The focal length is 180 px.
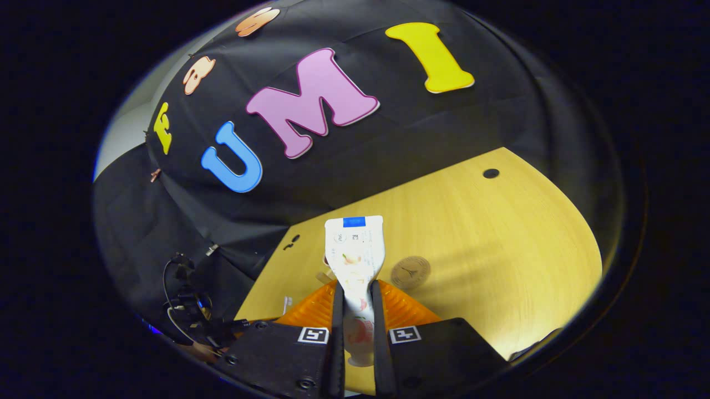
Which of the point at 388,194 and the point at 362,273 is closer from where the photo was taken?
the point at 362,273

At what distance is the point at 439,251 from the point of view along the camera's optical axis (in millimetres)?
348

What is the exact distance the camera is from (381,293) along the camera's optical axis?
0.366 ft

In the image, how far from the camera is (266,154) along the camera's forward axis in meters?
0.576

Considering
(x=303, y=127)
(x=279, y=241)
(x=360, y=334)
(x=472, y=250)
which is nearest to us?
(x=360, y=334)

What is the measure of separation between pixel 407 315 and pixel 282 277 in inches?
26.50

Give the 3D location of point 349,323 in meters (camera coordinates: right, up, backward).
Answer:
(-0.005, -0.095, -0.099)

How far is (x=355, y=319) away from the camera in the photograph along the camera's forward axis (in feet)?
0.332

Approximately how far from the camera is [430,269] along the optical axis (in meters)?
0.326

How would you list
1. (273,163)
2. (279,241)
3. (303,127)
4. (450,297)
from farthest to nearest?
(279,241) → (273,163) → (303,127) → (450,297)

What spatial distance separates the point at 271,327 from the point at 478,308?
11.92 inches

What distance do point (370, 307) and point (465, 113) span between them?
59.6 cm

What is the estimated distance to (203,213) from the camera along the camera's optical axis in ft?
2.578

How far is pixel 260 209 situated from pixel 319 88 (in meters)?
0.671

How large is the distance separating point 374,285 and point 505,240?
312 millimetres

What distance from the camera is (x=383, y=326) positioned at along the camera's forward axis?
7.3 cm

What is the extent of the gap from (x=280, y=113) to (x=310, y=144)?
161mm

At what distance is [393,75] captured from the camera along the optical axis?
0.362 m

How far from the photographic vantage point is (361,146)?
1.794 ft

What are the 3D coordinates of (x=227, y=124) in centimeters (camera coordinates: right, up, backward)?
(-48.4, 34.1, -47.7)

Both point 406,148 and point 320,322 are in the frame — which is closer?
point 320,322

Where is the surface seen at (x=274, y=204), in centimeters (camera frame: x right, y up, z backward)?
(-38.0, 0.0, -77.3)

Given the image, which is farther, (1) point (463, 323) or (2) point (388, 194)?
(2) point (388, 194)
